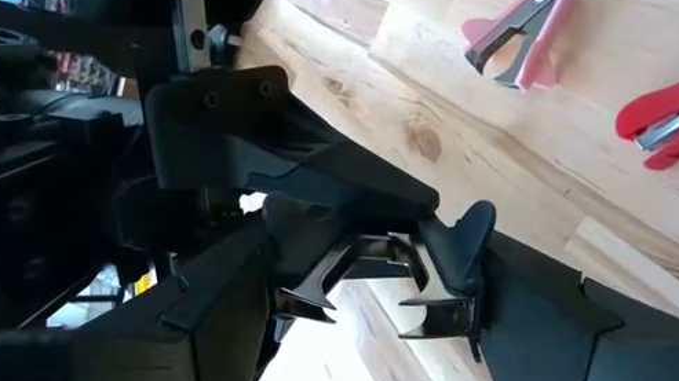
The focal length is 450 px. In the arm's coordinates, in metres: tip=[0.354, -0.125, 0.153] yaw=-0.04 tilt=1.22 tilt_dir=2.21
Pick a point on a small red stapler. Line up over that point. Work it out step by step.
Small red stapler: pixel (670, 120)
Spot straight below the gripper: (408, 249)
Offset right in the picture ≈ 0.028 m
Offset up in the picture ≈ 0.060 m
Picture right, in the arm's axes = (cos(yaw), sin(yaw)) = (cos(-0.04), sin(-0.04)) = (0.999, -0.040)
Picture up, in the arm's axes = (-sin(yaw), cos(yaw)) = (0.040, 0.999)
Move = offset right × picture right + offset up × picture up = 0.028 × (0.999, -0.040) + 0.060 × (0.040, 0.999) = (0.030, 0.059) m
Goal = tip + move = (0.354, -0.125) + (0.030, 0.059) = (0.384, -0.066) m
Length of the move = √(0.030² + 0.059²) = 0.066 m
Lined up already (within 0.02 m)? 0.066 ≥ 0.02, so no
